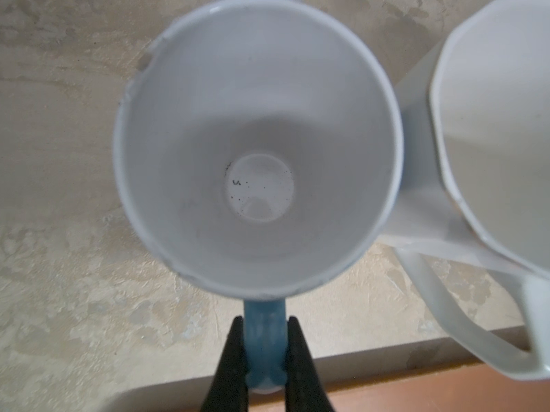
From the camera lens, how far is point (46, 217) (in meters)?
0.153

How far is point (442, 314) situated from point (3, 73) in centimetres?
30.3

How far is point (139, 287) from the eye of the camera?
0.156m

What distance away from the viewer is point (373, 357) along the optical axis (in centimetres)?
16.8

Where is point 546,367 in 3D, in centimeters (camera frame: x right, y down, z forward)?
(8.5, 4.7, 7.3)

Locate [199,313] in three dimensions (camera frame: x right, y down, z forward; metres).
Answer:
(-0.051, 0.067, 0.158)

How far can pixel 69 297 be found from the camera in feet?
0.496

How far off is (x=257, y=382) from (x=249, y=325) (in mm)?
16

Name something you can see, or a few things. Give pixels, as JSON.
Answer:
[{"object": "blue mug", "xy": [256, 143]}]

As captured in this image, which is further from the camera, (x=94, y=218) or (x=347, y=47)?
(x=94, y=218)

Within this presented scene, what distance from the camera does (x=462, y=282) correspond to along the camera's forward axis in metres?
0.181

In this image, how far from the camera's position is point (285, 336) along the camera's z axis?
0.077 meters

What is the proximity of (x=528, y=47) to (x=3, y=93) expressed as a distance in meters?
0.286

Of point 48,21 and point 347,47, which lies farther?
point 48,21

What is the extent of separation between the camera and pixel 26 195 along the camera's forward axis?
15.3 cm

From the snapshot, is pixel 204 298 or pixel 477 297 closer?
pixel 204 298

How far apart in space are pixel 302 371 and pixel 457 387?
18.0cm

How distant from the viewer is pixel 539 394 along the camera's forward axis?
0.177 metres
